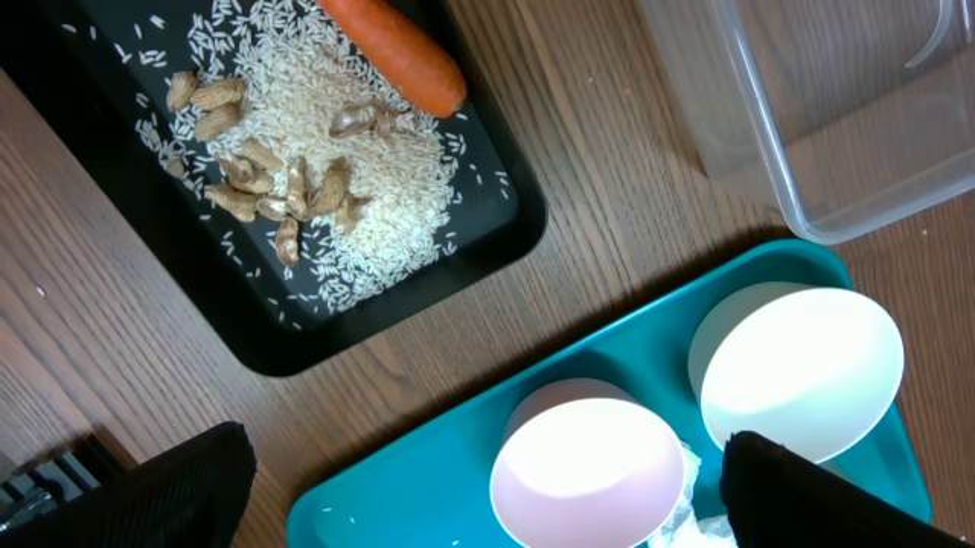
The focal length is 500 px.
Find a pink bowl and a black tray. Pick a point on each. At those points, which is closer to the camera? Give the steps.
Pink bowl: at (587, 474), depth ≈ 34.9 cm
Black tray: at (69, 73), depth ≈ 24.4 cm
Depths: 24.4 < 34.9
Closer to the camera: black tray
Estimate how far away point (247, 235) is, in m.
0.284
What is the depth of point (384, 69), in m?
0.241
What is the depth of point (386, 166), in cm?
26.8
